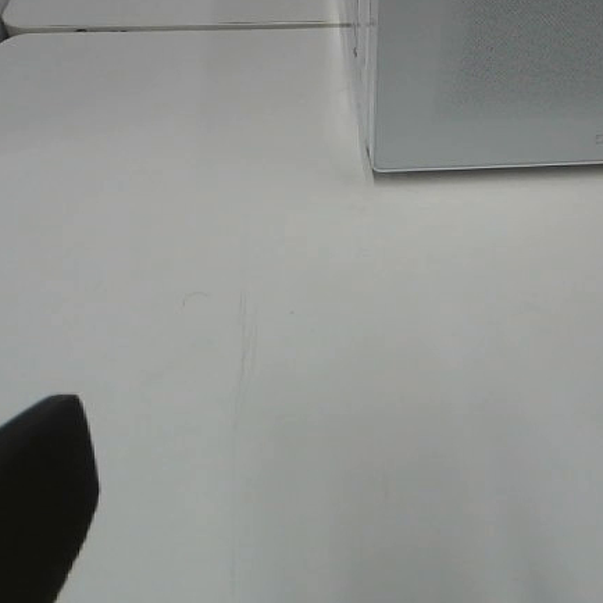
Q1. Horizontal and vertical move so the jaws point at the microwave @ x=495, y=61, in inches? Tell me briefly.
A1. Roughly 3.6 in to the right and 1.3 in up.

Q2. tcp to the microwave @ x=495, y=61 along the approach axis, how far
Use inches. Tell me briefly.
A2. 15.3 in from the fingertips.

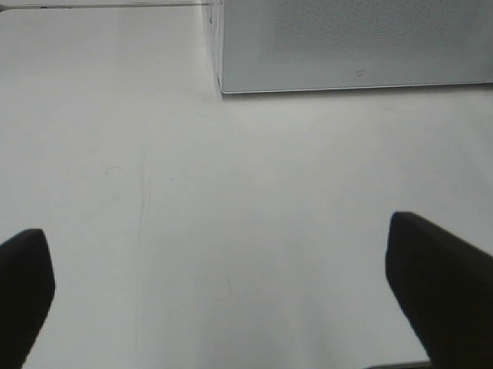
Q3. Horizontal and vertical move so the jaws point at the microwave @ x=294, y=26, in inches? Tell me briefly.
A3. Roughly 3.5 in to the right and 1.3 in up.

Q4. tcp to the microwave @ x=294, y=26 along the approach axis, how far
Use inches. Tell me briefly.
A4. 15.3 in from the fingertips.

